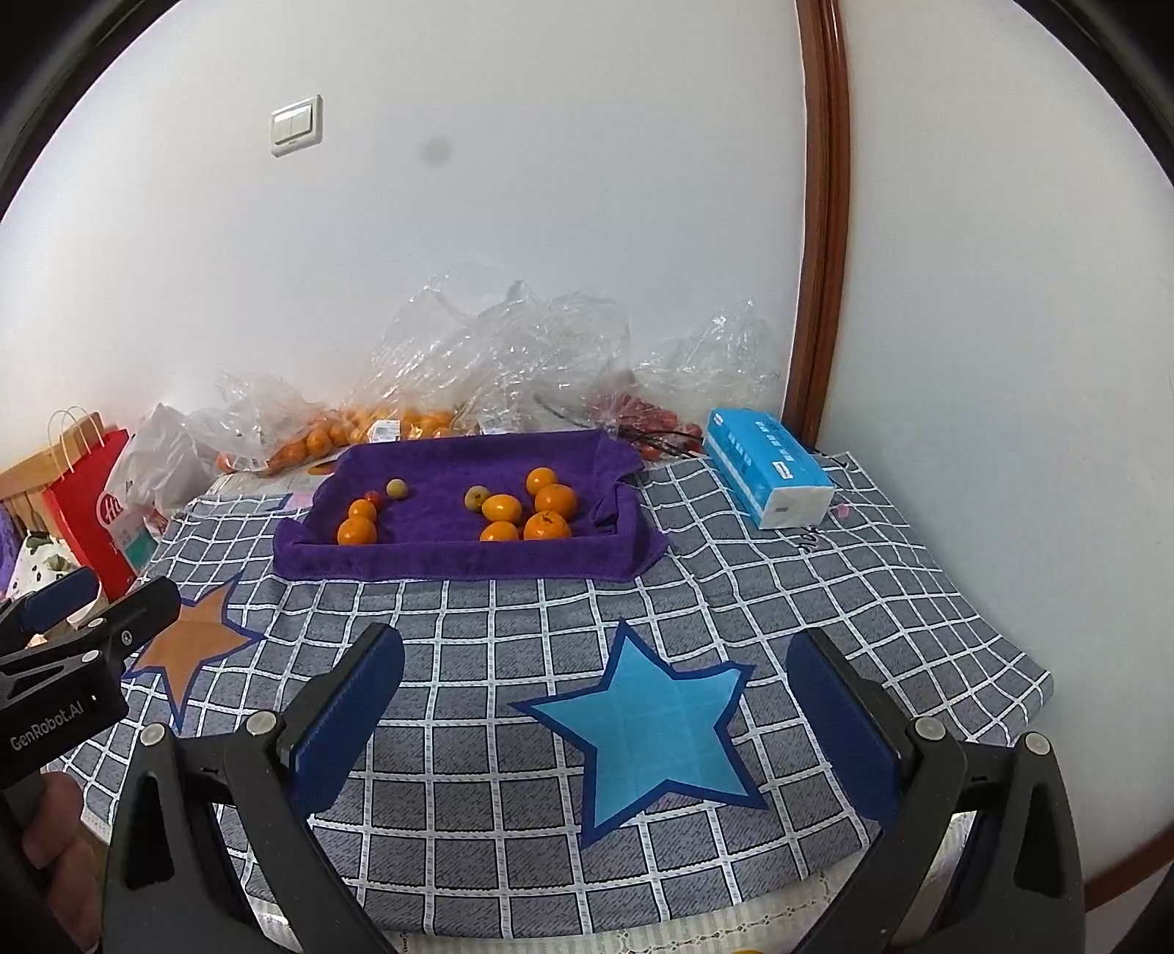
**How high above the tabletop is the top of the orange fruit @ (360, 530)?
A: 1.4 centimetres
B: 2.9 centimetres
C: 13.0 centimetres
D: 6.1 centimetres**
B

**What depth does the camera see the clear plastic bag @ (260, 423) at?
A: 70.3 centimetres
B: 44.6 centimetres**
B

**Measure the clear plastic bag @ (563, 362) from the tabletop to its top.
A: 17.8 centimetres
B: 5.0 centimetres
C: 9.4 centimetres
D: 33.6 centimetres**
A

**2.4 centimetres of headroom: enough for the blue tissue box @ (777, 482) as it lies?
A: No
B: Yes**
A

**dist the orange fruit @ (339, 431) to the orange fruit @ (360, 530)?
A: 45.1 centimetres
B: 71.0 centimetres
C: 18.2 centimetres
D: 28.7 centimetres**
D

